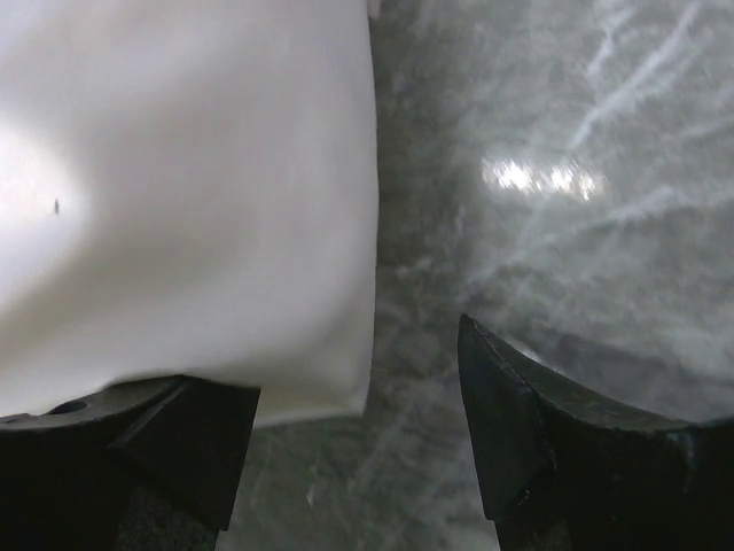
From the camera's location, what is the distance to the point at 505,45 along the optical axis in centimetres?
15.9

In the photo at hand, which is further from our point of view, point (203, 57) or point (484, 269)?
point (484, 269)

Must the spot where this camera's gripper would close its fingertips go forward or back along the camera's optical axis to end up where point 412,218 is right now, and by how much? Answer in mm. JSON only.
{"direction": "forward", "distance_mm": 36}

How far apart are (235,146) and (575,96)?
0.362 ft

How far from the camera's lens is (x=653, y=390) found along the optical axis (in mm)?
140

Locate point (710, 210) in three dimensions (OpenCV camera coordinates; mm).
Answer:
(97, -18, 129)

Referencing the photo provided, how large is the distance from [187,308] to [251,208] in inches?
1.12

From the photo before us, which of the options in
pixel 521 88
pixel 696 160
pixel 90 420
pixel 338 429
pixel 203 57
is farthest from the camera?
pixel 338 429

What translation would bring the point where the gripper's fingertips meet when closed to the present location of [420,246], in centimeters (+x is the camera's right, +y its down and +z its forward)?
(2.3, -2.9, 3.4)

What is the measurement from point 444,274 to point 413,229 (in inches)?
0.91

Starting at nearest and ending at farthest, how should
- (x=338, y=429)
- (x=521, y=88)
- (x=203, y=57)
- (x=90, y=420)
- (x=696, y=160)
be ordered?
(x=90, y=420) → (x=203, y=57) → (x=696, y=160) → (x=521, y=88) → (x=338, y=429)

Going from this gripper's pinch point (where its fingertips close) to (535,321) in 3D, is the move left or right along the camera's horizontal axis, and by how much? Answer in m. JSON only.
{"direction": "right", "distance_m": 0.062}

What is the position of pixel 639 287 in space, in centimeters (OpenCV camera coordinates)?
(8.3, 0.4, 14.1)

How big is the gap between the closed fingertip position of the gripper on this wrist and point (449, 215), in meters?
0.059

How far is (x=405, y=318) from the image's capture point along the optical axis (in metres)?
0.190

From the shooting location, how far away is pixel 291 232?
0.117 metres

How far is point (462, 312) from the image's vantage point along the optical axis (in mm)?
175

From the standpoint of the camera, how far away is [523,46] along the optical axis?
6.14 inches

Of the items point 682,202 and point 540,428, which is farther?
point 682,202

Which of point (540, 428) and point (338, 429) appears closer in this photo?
point (540, 428)

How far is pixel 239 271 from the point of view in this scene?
0.360 feet

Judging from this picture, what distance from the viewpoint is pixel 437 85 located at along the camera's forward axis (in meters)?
0.175

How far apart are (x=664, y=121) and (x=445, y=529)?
0.560 feet

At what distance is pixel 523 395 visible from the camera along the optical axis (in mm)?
83

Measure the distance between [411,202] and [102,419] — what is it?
5.50 inches

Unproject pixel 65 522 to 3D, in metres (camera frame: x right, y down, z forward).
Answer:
(-0.041, 0.033, 0.059)

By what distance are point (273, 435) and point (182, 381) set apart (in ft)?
0.533
